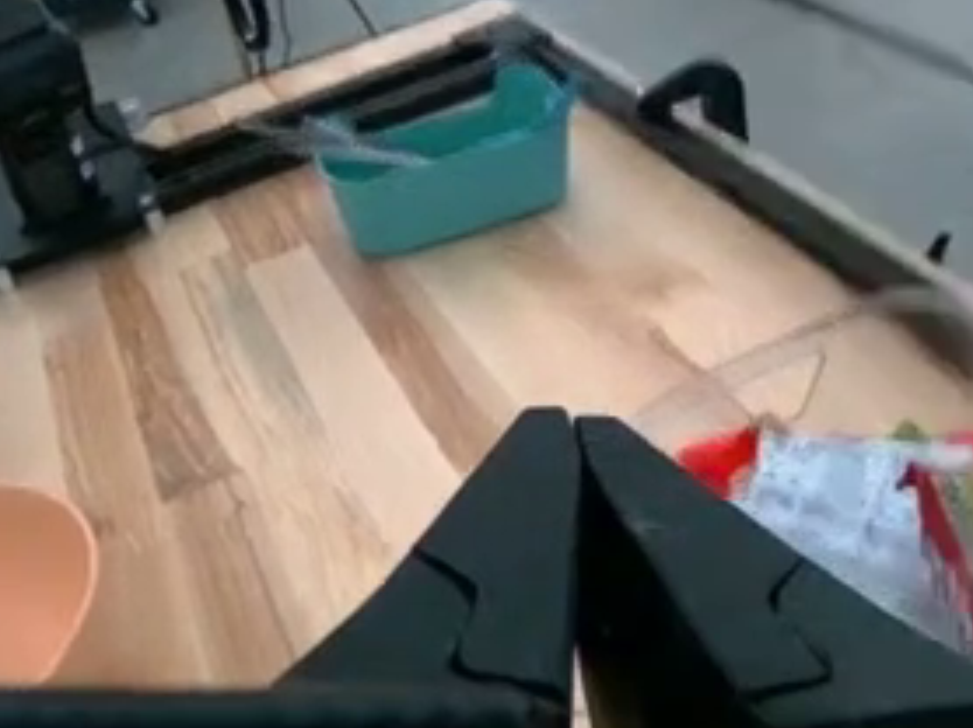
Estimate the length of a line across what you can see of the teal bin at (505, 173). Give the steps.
Actual size ≈ 14.7 cm
Edges: (339, 216), (568, 119)
Size in the image = √((568 − 339)² + (216 − 119)²) = 249 px
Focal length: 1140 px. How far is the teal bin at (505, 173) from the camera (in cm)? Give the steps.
Distance from the camera = focal length × actual size / size in the image = 1140 × 14.7 / 249 = 67.3 cm
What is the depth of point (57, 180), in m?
0.77
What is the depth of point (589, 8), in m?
3.16
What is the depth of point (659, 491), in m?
0.08
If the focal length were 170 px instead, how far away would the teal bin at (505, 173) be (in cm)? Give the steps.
Distance from the camera = focal length × actual size / size in the image = 170 × 14.7 / 249 = 10.0 cm
